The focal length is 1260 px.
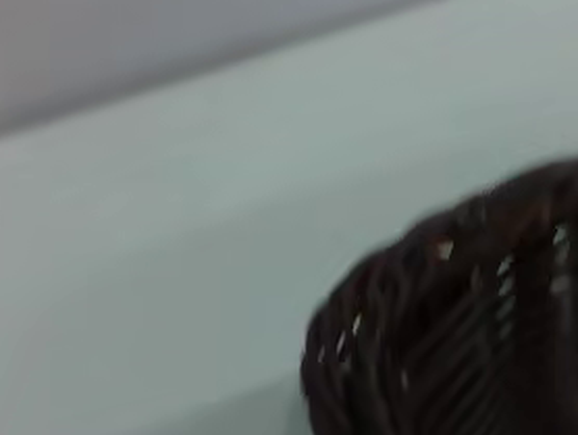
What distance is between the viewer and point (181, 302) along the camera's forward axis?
39.2 centimetres

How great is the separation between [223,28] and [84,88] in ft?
0.174

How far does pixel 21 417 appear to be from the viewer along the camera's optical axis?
371 mm

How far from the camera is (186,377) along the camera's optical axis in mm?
373

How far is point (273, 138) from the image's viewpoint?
1.427ft

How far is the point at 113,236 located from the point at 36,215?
29 mm

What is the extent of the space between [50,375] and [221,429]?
5.7 cm

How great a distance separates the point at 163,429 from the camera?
14.27 inches

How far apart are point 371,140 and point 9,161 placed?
0.125m

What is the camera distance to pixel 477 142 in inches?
16.58

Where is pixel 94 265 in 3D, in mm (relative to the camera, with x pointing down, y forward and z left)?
(15, 406, 62)

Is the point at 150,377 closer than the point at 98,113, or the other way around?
the point at 150,377

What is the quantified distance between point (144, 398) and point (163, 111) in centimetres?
12.2

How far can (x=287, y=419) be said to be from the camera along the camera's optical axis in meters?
0.360

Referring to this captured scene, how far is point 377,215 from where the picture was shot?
40.6 centimetres

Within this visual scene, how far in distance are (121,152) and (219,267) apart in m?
0.066

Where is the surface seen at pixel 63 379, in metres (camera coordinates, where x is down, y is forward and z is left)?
(0.049, 0.378, 0.068)

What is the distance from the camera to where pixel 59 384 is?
377 millimetres

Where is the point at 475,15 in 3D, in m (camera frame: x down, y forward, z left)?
(-0.072, 0.463, -0.067)
